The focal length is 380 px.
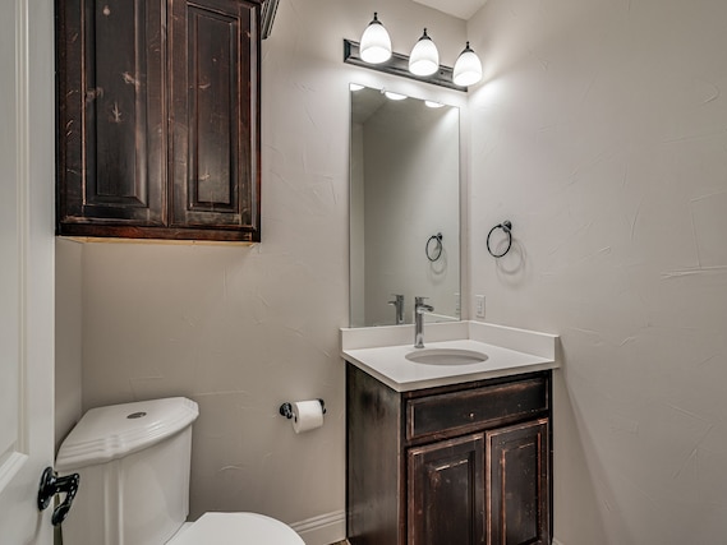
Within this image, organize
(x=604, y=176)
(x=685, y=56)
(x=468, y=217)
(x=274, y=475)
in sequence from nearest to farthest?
(x=685, y=56) → (x=604, y=176) → (x=274, y=475) → (x=468, y=217)

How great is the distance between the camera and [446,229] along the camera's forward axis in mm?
2056

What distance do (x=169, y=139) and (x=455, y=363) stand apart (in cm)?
152

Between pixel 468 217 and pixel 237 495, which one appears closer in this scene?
pixel 237 495

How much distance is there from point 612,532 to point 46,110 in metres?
2.10

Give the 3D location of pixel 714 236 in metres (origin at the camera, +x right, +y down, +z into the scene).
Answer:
(1.04, -0.11, 1.11)

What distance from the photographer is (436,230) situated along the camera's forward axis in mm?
2038

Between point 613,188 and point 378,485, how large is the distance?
56.7 inches

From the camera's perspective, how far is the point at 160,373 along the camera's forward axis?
1482 millimetres

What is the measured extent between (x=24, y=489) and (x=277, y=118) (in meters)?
1.50

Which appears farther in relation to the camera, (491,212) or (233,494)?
(491,212)

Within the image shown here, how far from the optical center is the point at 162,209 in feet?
3.84

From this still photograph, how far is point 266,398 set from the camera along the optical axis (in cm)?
165

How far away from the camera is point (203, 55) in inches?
48.0

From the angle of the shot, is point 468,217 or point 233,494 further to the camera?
point 468,217

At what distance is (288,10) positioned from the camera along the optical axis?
168 centimetres

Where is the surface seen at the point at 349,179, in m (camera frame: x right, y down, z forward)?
(-0.07, -0.45, 1.81)

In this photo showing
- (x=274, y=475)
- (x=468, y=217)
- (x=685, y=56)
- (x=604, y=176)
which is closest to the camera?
(x=685, y=56)

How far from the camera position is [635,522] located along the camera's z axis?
1324 mm

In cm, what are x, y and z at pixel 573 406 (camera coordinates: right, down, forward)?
(86, 55, 154)

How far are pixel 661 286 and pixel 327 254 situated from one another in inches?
50.0

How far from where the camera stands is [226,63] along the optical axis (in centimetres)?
125

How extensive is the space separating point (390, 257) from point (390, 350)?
0.47 m
